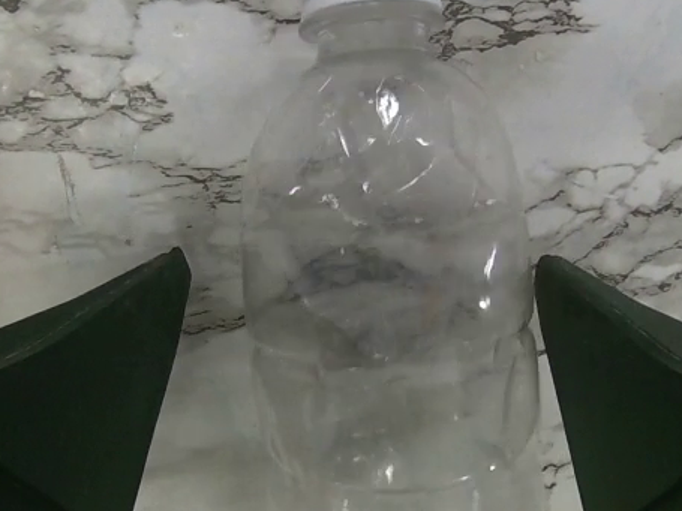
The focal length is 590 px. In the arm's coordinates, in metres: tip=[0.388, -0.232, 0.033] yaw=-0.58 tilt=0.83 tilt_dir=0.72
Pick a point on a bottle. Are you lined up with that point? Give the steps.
Bottle: at (387, 236)
Where the gripper would land if it went straight down: (360, 269)
Error right in the picture ≈ 0.002 m
Error up in the picture ≈ 0.011 m
Picture right, in the arm's axes = (cos(yaw), sin(yaw)) = (cos(-0.58), sin(-0.58)) = (0.836, -0.548)
Picture up, in the arm's axes = (-sin(yaw), cos(yaw)) = (0.548, 0.836)
Move = error right × picture right + error up × picture up = 0.002 × (0.836, -0.548) + 0.011 × (0.548, 0.836) = (0.008, 0.008) m
New position = tip + move = (0.388, -0.232) + (0.008, 0.008) = (0.396, -0.224) m
Length of the move = √(0.008² + 0.008²) = 0.011 m
Lined up (within 0.02 m)? 0.011 < 0.02, so yes
